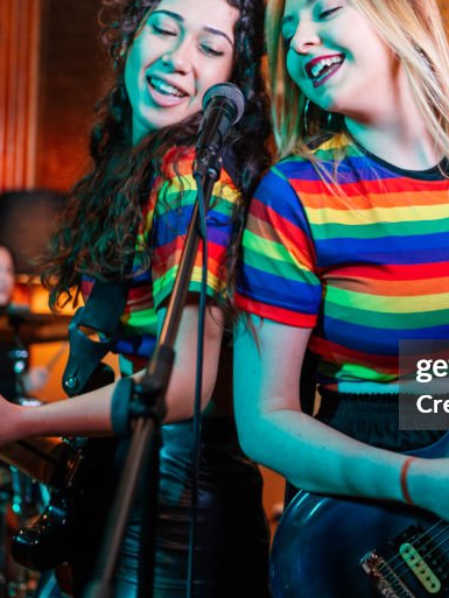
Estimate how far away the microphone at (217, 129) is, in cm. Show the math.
Edge pixels: (226, 82), (213, 176)
Physical size across the view ≈ 14.8 cm
Size in pixels = √((226 - 213)² + (176 - 82)²) = 95 px
Focal length ≈ 1020 px
Depth = focal length × physical size / size in pixels = 1020 × 14.8 / 95 = 158.9 cm
